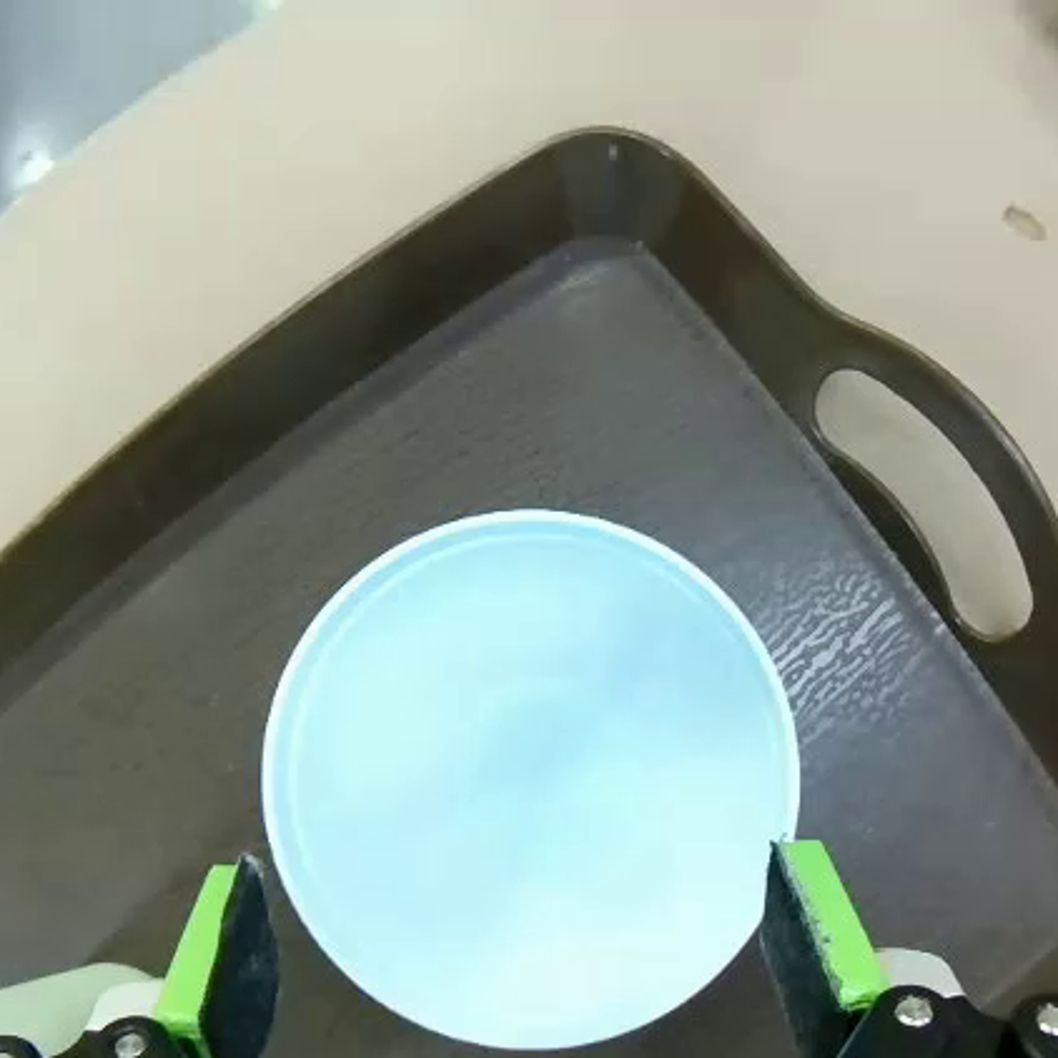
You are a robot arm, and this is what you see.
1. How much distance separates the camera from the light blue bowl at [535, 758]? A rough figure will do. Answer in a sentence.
The light blue bowl at [535, 758] is at a depth of 19 centimetres.
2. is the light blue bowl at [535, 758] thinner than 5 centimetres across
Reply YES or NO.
NO
